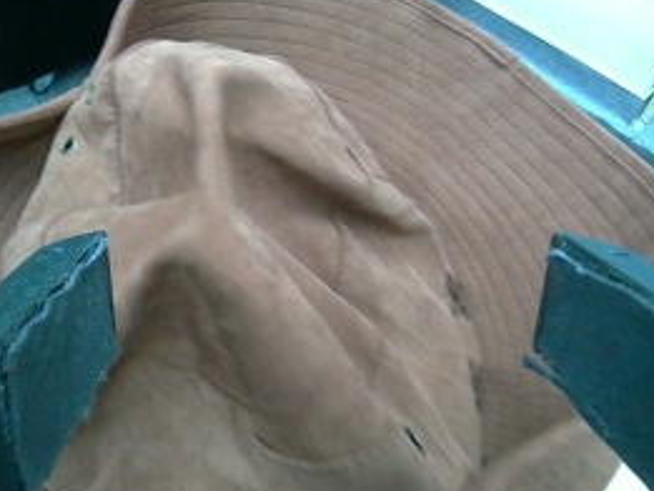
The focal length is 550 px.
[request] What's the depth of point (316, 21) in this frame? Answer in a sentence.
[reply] Measured from the camera, point (316, 21) is 11.0 in away.
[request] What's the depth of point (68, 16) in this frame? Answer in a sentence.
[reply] Measured from the camera, point (68, 16) is 46.3 in away.
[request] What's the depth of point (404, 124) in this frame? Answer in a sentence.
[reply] Measured from the camera, point (404, 124) is 11.3 in away.
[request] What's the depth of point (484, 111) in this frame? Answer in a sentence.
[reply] Measured from the camera, point (484, 111) is 10.9 in away.
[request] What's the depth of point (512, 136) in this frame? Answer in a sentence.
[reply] Measured from the camera, point (512, 136) is 10.7 in away.
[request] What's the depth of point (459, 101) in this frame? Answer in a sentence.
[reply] Measured from the camera, point (459, 101) is 11.1 in away.
